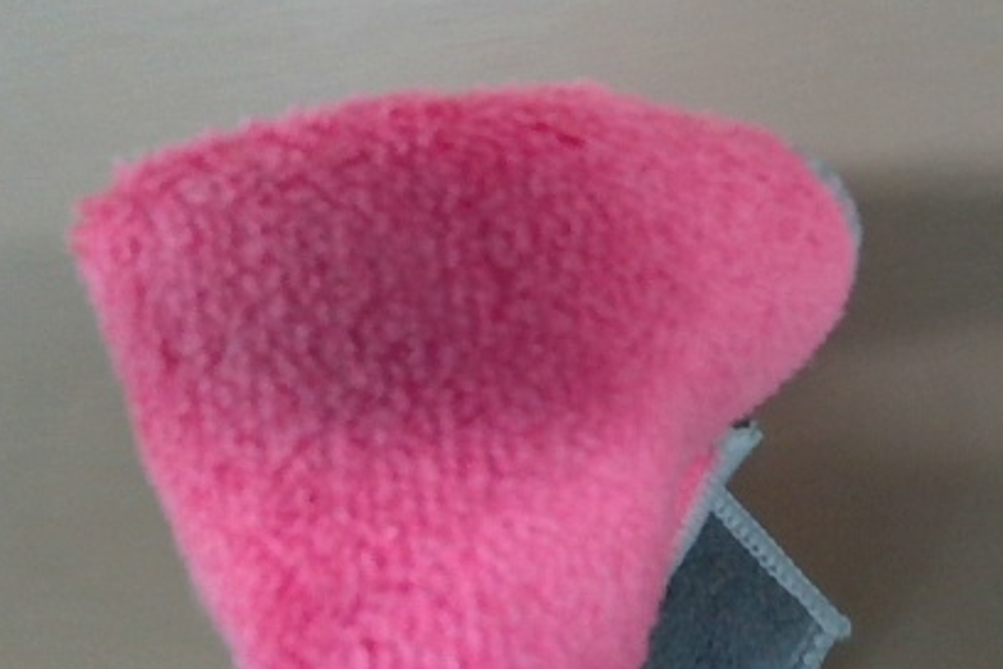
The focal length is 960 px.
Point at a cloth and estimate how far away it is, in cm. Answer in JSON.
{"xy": [460, 439], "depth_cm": 8.7}
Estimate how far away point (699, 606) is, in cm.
18.7
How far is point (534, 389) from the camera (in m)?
0.089
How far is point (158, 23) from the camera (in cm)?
18.5
